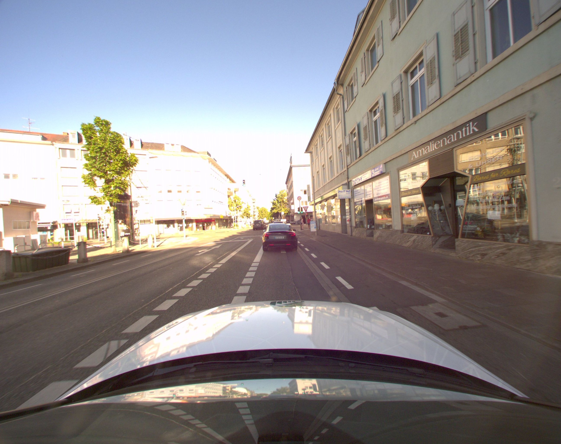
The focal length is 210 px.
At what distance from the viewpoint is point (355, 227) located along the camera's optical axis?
14.5 m

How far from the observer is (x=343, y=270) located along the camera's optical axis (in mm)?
6208

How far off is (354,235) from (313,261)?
772 centimetres

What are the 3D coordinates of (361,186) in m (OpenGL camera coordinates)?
(4.82, 2.11, -13.20)

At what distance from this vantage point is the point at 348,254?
844 cm

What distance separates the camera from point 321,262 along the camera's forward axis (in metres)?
7.67

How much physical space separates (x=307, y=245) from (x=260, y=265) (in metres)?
6.02

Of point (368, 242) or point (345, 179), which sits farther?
point (345, 179)

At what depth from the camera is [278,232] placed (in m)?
10.3

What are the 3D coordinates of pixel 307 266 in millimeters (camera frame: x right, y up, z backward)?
(777, -1539, -7151)

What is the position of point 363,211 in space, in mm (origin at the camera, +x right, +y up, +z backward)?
(5452, 612, -14513)

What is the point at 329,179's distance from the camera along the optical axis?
20.3 meters

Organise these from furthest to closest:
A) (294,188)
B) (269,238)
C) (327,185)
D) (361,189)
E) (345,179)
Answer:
(294,188)
(327,185)
(345,179)
(361,189)
(269,238)

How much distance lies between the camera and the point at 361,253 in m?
8.04

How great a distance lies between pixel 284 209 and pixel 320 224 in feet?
119

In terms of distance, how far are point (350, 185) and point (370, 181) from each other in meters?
3.12

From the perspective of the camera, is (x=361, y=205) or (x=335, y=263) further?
(x=361, y=205)

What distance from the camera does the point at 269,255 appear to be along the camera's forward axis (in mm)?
9790

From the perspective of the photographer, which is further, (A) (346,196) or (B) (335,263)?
(A) (346,196)

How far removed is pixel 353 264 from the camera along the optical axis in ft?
21.9

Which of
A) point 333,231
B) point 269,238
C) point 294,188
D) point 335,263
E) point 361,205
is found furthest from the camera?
point 294,188

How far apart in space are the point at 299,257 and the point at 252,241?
28.8 ft

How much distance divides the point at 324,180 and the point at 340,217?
276 inches
